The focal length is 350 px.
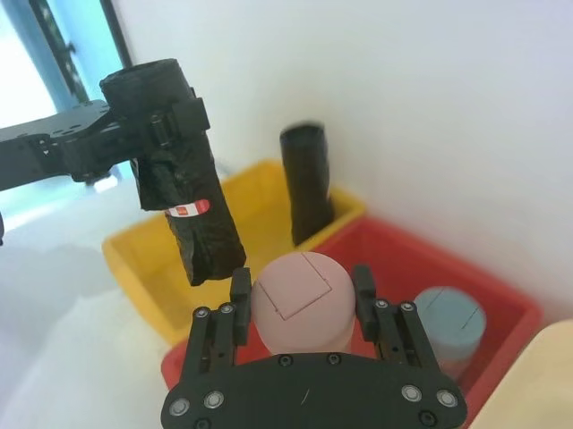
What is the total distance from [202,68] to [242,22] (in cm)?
13.4

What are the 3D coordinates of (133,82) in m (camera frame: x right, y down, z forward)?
(-0.080, -0.069, 0.182)

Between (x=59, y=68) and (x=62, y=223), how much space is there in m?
0.955

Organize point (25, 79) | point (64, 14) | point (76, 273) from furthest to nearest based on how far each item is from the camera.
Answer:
1. point (25, 79)
2. point (64, 14)
3. point (76, 273)

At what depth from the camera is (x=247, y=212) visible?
0.491 m

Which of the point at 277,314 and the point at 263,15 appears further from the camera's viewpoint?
the point at 263,15

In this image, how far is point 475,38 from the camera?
9.10 inches

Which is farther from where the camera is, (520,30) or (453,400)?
(520,30)

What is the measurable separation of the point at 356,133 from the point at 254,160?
210 mm

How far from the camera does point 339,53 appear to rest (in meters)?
0.322

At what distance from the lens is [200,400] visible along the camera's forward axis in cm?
10.1

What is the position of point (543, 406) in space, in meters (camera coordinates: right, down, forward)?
(0.195, 0.147, 0.266)

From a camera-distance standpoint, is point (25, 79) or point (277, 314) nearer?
point (277, 314)

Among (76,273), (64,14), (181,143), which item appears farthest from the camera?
(64,14)

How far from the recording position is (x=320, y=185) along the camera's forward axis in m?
0.344

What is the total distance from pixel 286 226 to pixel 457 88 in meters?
0.277

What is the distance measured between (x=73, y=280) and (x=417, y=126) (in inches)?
16.98

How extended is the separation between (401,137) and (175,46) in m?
0.412

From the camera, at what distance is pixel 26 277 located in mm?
448

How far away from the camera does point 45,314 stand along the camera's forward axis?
1.309ft

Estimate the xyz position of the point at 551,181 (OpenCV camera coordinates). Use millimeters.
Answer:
(180, -22, 238)

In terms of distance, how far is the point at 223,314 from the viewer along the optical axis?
146 millimetres

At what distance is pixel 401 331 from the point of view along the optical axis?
0.142 m
